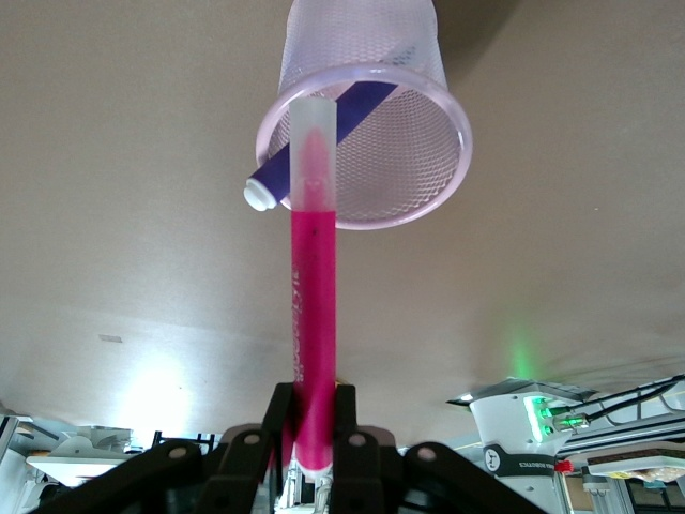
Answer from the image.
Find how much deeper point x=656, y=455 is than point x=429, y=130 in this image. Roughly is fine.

~1.18 meters.

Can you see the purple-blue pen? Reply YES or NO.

YES.

